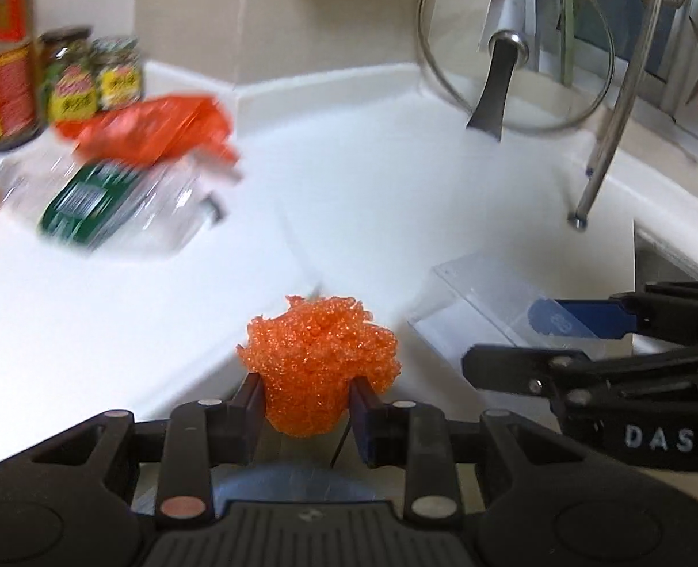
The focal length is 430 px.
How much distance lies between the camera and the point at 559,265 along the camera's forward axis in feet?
1.227

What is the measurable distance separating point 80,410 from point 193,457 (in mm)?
153

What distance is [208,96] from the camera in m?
0.317

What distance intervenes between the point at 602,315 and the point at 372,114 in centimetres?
48.2

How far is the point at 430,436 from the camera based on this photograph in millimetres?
87

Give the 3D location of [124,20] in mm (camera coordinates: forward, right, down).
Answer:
(438, -292, -356)

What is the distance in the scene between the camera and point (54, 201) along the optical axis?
10.45 inches

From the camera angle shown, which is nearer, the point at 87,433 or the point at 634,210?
the point at 87,433

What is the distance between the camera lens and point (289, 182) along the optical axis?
38.3 centimetres

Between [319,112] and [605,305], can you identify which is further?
[319,112]

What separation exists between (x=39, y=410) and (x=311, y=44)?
0.472 meters

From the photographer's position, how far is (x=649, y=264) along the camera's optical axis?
0.516m

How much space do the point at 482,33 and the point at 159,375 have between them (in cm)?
74.3

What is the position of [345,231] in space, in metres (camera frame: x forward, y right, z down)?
(0.339, -0.003, -0.041)

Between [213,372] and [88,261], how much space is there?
0.426 feet

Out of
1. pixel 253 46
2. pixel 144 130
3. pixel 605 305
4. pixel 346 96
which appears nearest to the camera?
pixel 605 305

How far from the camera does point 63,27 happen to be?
371mm

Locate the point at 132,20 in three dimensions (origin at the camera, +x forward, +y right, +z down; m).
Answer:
(0.447, -0.286, -0.360)

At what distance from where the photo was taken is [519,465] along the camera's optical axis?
7.1 cm

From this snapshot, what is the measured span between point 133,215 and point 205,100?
11.4 centimetres

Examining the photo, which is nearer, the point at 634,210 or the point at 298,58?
the point at 298,58

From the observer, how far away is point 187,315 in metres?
0.244

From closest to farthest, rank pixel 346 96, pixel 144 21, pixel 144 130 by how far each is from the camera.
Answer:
pixel 144 130 < pixel 144 21 < pixel 346 96
